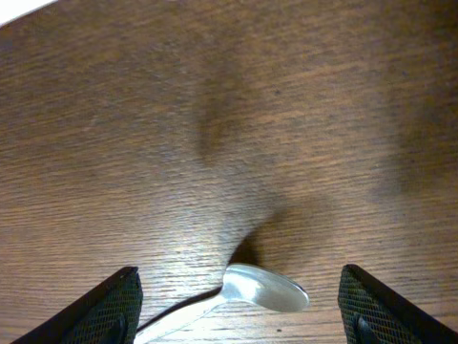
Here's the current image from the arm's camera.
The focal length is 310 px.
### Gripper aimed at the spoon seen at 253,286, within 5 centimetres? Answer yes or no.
yes

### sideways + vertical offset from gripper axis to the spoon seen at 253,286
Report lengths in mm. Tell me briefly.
Go 5 millimetres to the right and 23 millimetres down.

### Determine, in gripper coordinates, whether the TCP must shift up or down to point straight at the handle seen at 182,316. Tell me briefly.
You'd move down.

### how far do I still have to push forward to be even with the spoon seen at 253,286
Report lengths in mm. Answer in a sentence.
The forward distance from the fingertips along the tool axis to the spoon seen at 253,286 is 21 millimetres.

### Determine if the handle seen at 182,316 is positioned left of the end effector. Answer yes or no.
yes

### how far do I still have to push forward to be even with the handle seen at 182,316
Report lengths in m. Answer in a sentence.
Moving straight along its axis, the tool tip reaches the level of the handle seen at 182,316 after 0.032 metres.

